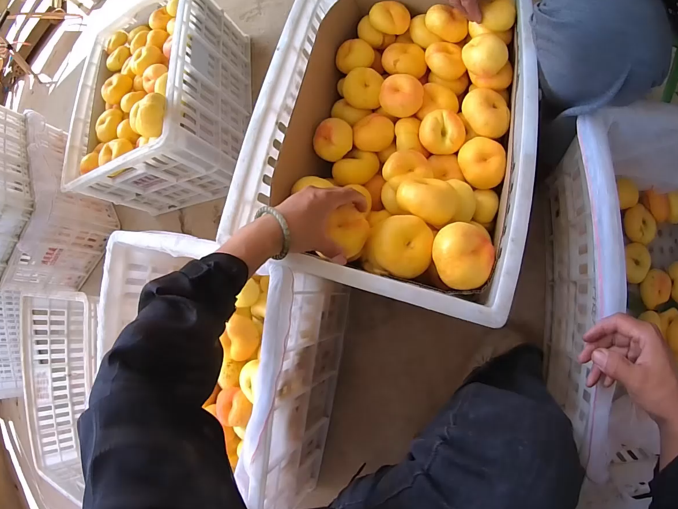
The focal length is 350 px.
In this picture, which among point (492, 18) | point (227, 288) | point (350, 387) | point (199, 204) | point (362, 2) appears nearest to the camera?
point (227, 288)

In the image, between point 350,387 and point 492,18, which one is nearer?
point 492,18

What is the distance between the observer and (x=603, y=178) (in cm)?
29.6

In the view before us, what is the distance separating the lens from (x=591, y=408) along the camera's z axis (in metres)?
0.27

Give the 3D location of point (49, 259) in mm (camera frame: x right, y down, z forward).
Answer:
(-818, 9, 758)

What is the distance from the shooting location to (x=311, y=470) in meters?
0.64

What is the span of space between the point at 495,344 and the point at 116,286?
66.1 cm

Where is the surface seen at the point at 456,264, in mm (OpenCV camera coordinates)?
(129, 10, 373)

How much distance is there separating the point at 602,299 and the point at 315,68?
0.51 metres

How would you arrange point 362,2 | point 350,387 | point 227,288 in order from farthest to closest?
point 350,387
point 362,2
point 227,288

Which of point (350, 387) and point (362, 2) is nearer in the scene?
point (362, 2)

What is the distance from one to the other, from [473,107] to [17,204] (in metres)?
0.99

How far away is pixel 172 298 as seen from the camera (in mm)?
280

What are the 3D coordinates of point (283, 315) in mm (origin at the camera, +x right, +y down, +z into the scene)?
(-64, 71, 404)

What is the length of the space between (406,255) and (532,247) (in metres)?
0.31

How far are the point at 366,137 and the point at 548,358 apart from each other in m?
0.48

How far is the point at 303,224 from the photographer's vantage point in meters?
0.37

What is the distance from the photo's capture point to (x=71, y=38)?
1277 millimetres

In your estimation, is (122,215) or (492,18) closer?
(492,18)

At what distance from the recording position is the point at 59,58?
1.26 meters

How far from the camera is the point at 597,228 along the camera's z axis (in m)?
0.30

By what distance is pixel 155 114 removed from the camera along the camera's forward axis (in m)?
0.50

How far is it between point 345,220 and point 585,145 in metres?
0.31
